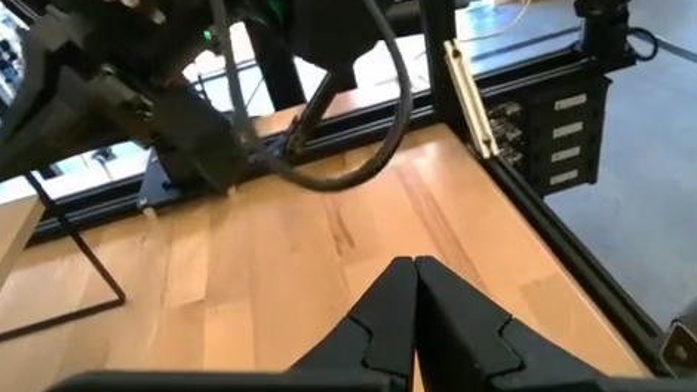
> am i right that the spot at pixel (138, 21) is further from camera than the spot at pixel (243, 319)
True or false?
false
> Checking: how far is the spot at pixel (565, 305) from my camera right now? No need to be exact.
39 cm
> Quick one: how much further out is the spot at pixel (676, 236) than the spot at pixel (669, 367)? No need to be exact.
112 cm
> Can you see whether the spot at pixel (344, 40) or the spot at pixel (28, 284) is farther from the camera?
the spot at pixel (28, 284)
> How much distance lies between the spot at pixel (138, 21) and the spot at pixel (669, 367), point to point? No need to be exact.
39 cm
